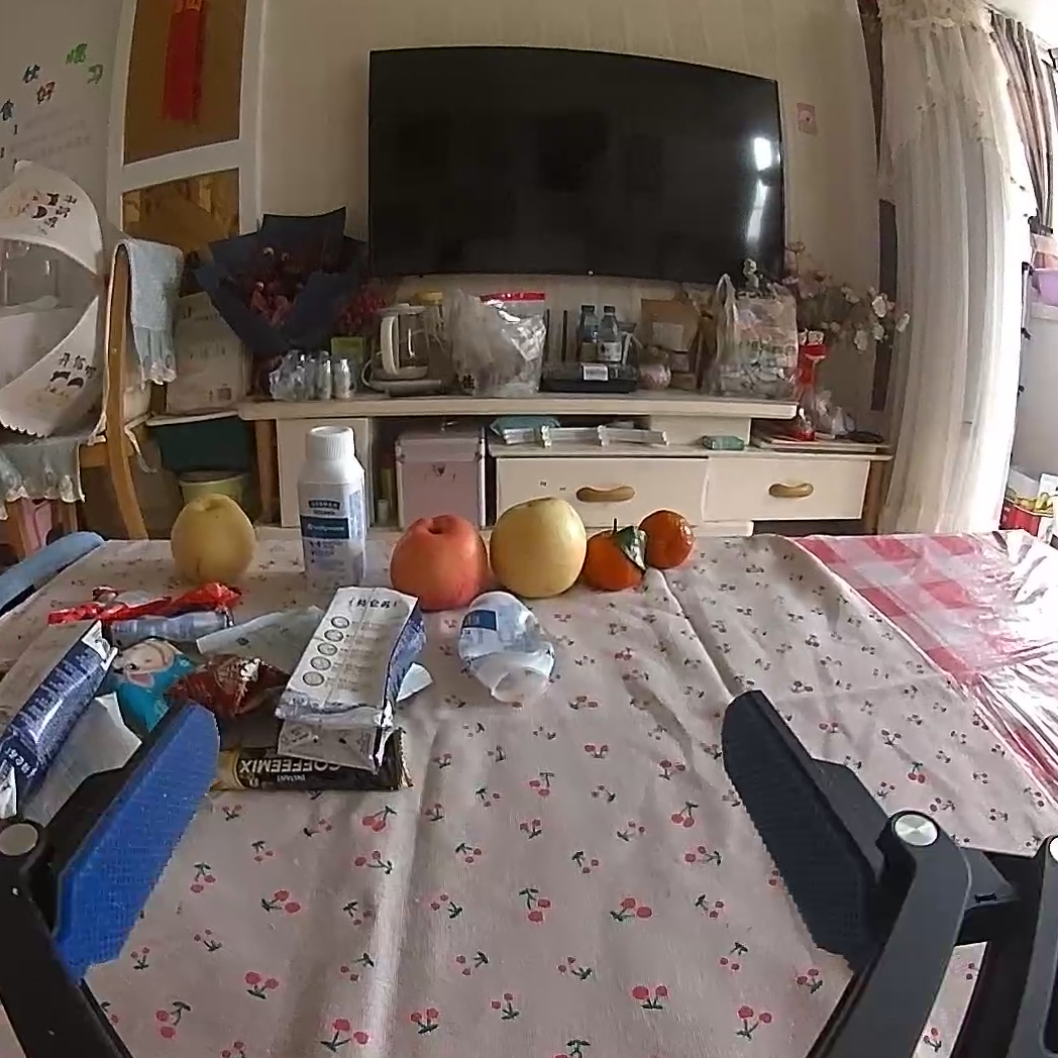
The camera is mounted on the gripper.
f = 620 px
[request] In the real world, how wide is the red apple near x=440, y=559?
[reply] 74 millimeters
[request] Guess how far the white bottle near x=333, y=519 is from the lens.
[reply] 491 millimeters
